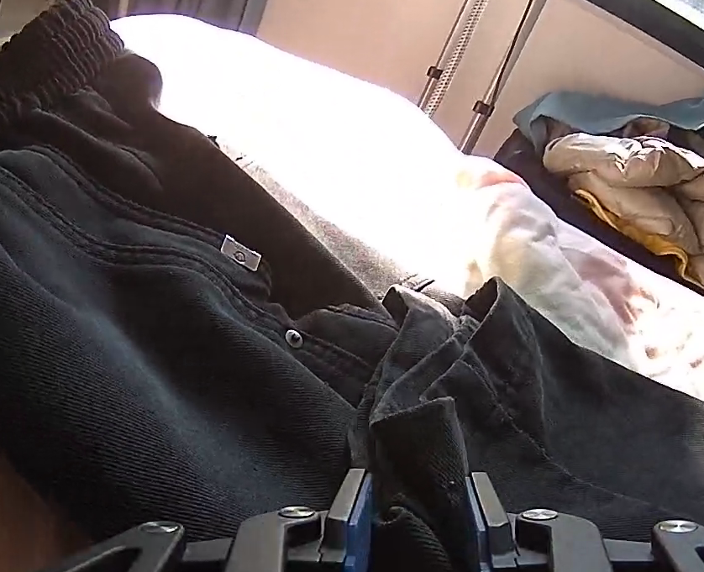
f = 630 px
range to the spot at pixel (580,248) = 21.8 in
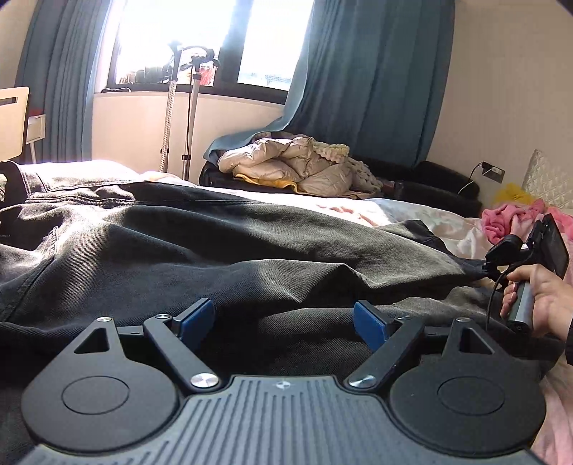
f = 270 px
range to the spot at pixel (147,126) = 53.7 in
